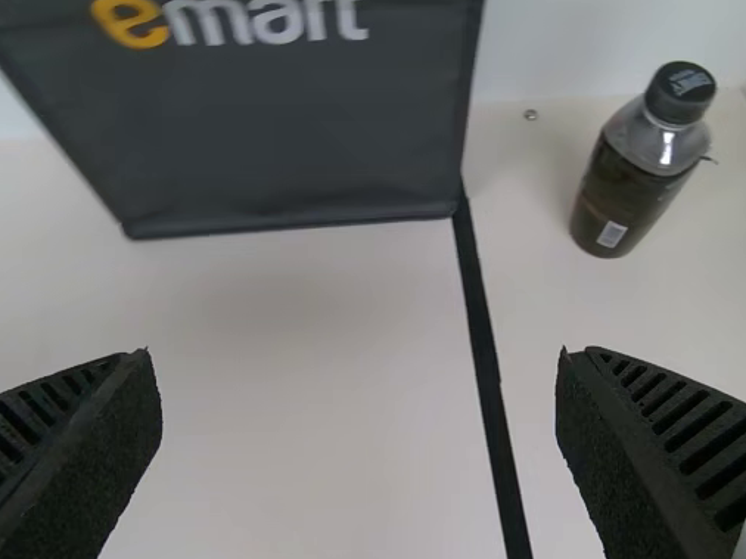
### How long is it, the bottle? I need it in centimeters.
About 16.3 cm

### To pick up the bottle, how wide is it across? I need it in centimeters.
About 6.9 cm

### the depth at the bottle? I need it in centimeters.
About 38.5 cm

